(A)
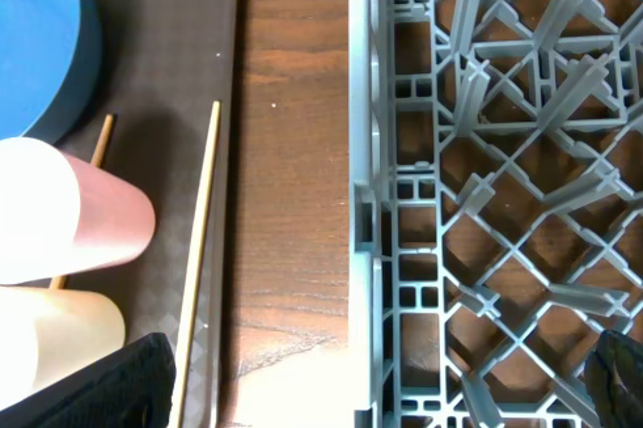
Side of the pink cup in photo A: left.
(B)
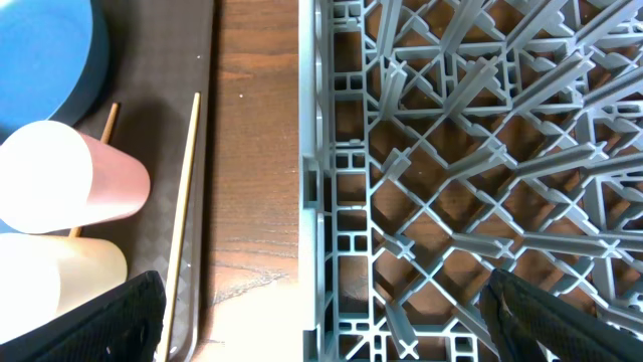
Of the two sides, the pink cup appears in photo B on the left.
